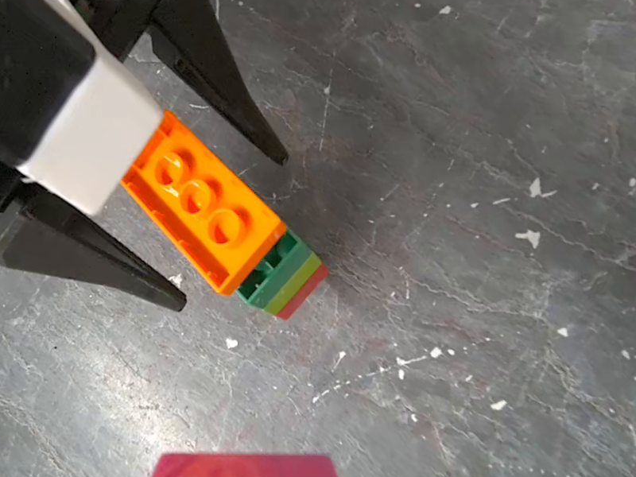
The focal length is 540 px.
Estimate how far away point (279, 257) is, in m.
0.209
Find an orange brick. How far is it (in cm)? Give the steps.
Location: (192, 195)
Endpoints: (167, 234), (230, 171)
Size in pixels = sqrt((230 - 167)**2 + (234 - 171)**2) = 89 px
True size ~ 3.2 cm
Depth = focal length * true size / size in pixels = 540 * 3.2 / 89 = 19.4 cm
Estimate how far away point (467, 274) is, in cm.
27.9
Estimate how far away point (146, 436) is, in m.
0.320
